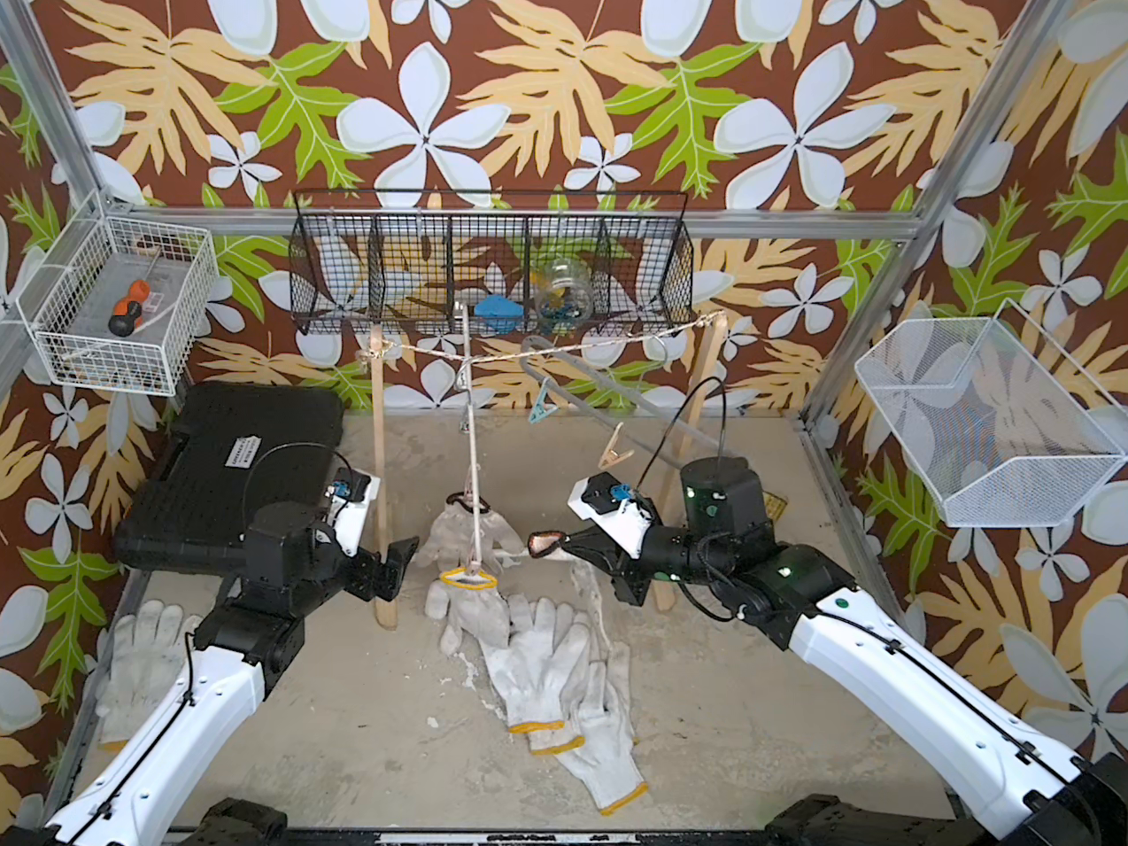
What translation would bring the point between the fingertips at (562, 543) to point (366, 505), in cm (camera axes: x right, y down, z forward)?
-21.9, -4.6, -4.0
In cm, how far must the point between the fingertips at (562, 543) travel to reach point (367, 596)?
23.0
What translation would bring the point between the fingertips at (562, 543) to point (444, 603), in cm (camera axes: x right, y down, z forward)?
-14.3, 10.0, 15.7
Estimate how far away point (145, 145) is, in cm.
88.1
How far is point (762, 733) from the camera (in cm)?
86.3
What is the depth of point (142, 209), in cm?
95.5
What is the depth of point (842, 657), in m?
0.506
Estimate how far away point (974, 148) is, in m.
0.856
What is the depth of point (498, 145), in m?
0.880
